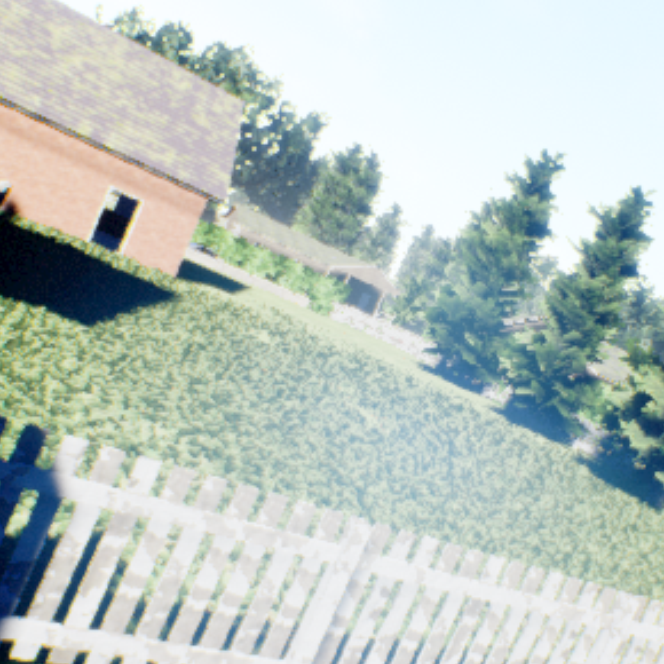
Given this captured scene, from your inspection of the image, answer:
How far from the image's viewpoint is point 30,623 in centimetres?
405

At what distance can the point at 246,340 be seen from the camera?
19.8m

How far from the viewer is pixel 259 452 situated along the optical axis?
9.94m

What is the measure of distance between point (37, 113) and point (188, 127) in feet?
18.8

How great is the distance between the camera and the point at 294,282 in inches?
2966

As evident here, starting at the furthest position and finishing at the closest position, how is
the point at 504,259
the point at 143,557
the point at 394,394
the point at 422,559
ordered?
the point at 504,259 → the point at 394,394 → the point at 422,559 → the point at 143,557

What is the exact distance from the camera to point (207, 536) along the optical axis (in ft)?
22.3

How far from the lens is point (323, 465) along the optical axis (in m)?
10.5

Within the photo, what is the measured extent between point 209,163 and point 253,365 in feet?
49.3

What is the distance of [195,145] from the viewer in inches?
1169

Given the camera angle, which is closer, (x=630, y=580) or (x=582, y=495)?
(x=630, y=580)

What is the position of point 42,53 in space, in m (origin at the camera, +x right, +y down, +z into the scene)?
(-10.05, -9.86, 28.21)

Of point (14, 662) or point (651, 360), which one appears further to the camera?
point (651, 360)

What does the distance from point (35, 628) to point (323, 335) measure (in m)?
27.3

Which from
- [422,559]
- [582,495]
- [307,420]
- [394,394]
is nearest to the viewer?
[422,559]

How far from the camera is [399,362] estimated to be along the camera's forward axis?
113 ft

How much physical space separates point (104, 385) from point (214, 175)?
2019 cm

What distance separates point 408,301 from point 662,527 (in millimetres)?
43807

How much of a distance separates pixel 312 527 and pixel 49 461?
105 inches

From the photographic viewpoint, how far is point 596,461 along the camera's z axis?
93.6 feet

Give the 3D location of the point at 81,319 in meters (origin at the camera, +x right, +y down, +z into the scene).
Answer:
(-4.38, -0.20, 13.94)

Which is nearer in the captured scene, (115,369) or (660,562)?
(115,369)

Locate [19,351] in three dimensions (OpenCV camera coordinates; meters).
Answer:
(-3.88, 0.27, 9.98)
